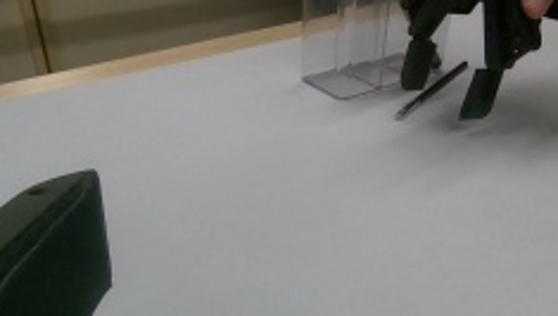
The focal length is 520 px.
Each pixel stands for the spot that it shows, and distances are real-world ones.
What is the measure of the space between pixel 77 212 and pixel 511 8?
1.076ft

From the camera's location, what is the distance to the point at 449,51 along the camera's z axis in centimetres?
52.4

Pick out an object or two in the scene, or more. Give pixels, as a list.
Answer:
- clear plastic box (354, 22)

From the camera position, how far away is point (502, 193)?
12.07 inches

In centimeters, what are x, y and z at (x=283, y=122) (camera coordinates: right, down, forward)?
(0.4, -2.7, 38.7)

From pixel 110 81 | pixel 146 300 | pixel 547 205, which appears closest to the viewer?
pixel 146 300

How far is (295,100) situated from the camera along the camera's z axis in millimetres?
420

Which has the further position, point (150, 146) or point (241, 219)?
point (150, 146)

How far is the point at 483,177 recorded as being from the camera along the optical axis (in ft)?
1.062

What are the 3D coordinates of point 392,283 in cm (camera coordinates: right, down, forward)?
(5.4, 6.0, 24.3)

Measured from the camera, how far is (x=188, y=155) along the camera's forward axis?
344 mm

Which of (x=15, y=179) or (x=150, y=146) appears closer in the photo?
(x=15, y=179)

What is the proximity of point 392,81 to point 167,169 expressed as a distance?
216mm

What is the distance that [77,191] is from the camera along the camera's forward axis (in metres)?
0.084

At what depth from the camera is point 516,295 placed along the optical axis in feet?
0.774

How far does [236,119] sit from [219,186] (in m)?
0.089

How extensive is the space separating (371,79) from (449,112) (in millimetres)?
69

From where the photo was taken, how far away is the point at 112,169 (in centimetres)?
32.8
